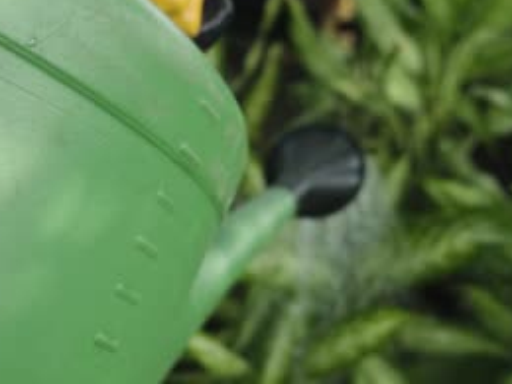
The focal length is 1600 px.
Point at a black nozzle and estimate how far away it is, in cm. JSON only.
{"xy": [318, 168], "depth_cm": 126.5}
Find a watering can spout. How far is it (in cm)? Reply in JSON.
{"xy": [292, 193], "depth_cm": 123.0}
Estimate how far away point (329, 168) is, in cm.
126.7
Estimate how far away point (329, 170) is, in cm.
126.5
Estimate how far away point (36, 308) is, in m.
0.882
